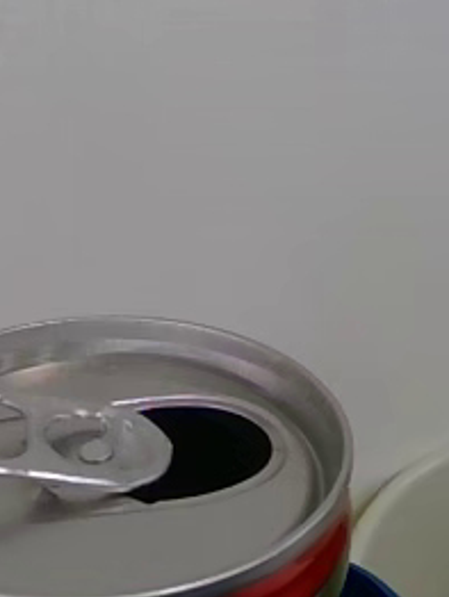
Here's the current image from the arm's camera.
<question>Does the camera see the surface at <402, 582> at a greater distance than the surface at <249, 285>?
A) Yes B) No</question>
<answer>A</answer>
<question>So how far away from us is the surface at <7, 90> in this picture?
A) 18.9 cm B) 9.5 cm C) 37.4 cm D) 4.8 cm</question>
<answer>A</answer>
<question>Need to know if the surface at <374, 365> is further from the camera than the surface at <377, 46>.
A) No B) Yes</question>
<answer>B</answer>
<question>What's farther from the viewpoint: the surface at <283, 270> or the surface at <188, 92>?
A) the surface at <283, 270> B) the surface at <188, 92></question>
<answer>A</answer>
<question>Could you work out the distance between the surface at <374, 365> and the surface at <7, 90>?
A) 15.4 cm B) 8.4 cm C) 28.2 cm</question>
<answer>A</answer>
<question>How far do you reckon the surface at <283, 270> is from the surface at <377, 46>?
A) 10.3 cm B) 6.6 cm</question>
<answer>B</answer>
